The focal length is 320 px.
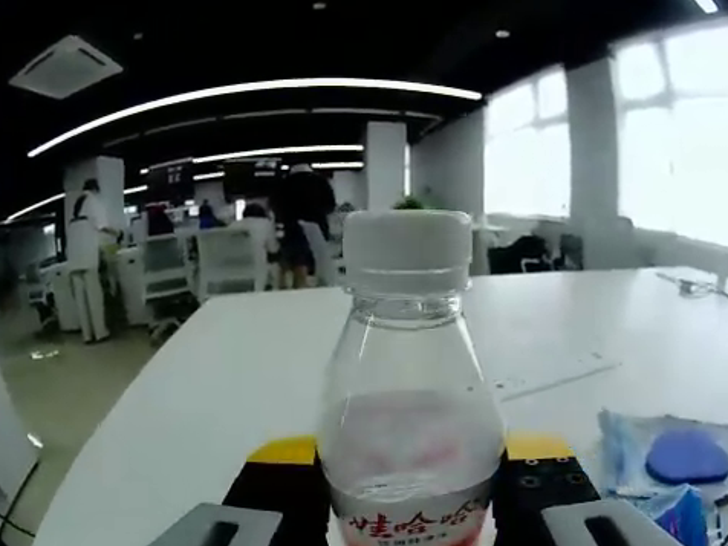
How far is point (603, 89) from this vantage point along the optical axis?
201.0 cm

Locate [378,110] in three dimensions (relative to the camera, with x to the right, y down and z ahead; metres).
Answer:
(0.177, -2.653, 4.850)

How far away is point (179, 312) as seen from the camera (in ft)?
8.437

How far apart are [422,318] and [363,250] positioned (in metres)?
0.021

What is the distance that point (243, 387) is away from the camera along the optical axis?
38.3 centimetres

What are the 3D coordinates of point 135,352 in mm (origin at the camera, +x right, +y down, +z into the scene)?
(-1992, 625, 2225)

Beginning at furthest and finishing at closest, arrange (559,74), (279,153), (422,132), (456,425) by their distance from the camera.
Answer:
(422,132), (279,153), (559,74), (456,425)

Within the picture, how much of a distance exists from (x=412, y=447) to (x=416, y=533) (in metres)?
0.032

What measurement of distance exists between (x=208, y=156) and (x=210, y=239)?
366.0 centimetres

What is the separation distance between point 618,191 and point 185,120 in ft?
18.748

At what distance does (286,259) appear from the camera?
253.1cm

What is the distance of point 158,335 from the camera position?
2483 millimetres

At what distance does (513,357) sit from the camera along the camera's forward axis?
1.406ft

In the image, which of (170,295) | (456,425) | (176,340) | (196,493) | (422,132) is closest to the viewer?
(456,425)

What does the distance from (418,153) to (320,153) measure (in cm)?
203.1

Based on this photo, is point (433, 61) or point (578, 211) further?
point (433, 61)

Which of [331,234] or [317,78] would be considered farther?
[317,78]

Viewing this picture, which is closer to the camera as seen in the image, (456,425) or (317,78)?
(456,425)

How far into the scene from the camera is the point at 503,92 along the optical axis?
3.559 meters

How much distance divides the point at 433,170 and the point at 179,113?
462.5 centimetres

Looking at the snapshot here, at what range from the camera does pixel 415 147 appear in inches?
251.79

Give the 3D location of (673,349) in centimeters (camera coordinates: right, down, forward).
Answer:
(54.1, 12.5, 36.4)

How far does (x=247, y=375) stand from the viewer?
0.416m
